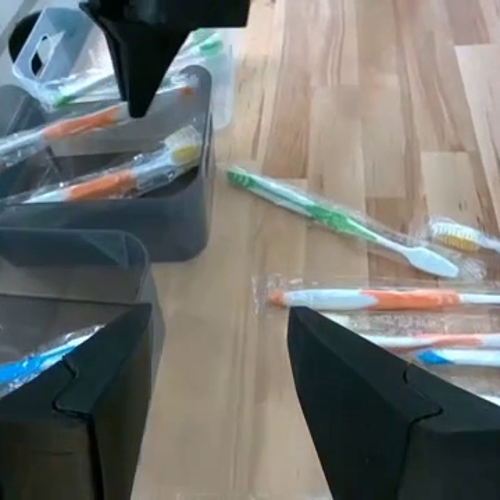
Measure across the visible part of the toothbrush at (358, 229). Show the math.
Real size ≈ 19.2 cm
Edges: (230, 171), (457, 274)
Size in the image = √((457 − 230)² + (274 − 171)²) = 249 px
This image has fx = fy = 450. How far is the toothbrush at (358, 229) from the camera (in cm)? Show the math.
Distance = focal length × real size / size in the image = 450 × 19.2 / 249 = 34.7 cm
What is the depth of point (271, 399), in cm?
28.3
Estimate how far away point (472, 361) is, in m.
0.270
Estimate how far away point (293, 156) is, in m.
0.398
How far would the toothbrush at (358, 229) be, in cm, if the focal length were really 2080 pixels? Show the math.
Distance = focal length × real size / size in the image = 2080 × 19.2 / 249 = 160.4 cm
